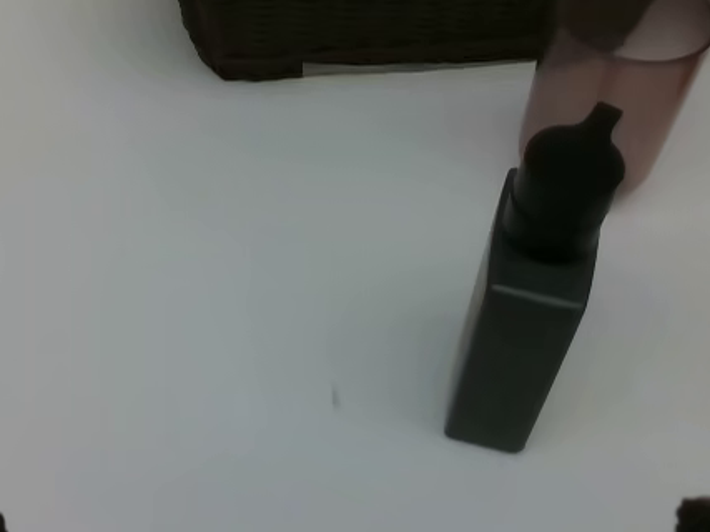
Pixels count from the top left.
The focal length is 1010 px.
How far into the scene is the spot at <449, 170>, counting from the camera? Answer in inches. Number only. 20.0
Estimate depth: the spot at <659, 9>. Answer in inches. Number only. 18.2
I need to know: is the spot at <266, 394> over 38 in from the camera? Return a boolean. false
